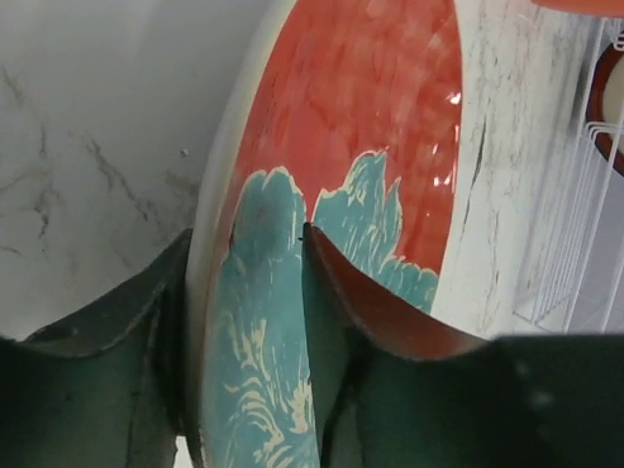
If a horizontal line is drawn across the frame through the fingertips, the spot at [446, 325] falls below it.
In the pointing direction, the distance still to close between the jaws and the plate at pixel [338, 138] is 50 mm.
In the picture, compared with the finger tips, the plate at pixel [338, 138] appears higher.
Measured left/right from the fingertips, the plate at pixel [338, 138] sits 33 mm right.
